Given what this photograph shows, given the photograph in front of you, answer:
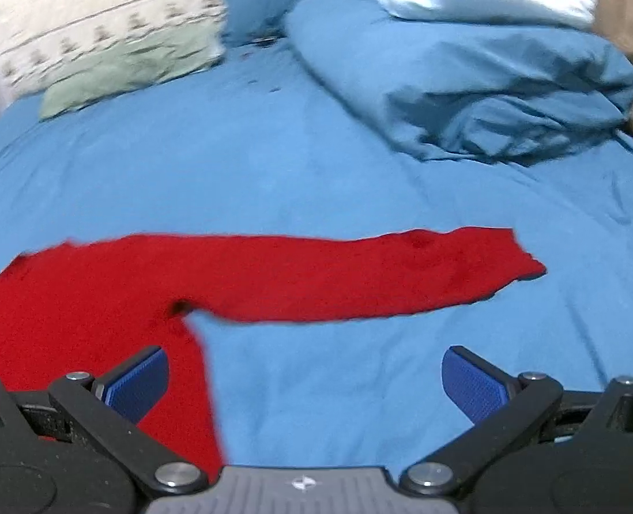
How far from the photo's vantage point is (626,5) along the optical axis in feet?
1.51

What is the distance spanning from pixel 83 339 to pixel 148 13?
4.736 ft

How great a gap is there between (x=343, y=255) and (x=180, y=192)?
35.4 cm

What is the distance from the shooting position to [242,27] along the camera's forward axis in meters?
1.37

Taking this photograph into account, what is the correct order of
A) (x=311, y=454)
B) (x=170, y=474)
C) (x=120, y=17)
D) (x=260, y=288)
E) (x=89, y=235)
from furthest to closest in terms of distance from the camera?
(x=120, y=17)
(x=89, y=235)
(x=260, y=288)
(x=311, y=454)
(x=170, y=474)

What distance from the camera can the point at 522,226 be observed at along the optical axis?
493 mm

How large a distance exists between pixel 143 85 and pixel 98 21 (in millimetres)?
453

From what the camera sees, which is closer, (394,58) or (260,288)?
(260,288)

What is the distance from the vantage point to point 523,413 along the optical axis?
7.5cm

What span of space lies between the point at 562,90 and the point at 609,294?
34.4cm

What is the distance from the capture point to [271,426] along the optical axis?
0.35 m

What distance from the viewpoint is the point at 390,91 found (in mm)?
632

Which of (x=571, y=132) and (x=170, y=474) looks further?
(x=571, y=132)

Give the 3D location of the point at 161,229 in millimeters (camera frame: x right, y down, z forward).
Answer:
(-239, -43, 631)

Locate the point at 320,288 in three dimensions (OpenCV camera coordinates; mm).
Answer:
(4, 35, 485)

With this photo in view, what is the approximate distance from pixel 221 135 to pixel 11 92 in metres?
1.26

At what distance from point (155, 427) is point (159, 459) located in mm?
345

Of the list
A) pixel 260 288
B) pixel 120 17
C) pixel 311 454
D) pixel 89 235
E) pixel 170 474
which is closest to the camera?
pixel 170 474

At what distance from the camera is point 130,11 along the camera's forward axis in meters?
1.36

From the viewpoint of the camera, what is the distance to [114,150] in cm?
90.9

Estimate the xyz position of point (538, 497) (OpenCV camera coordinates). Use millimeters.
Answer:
(32, 35, 49)

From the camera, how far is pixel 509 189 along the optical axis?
0.55 meters

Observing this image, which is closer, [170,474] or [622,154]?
[170,474]
